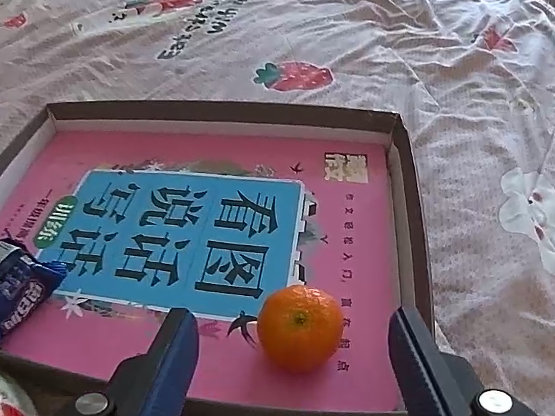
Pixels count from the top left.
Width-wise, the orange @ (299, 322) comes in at 4 centimetres.
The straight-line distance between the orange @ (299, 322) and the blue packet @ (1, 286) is 17 centimetres.
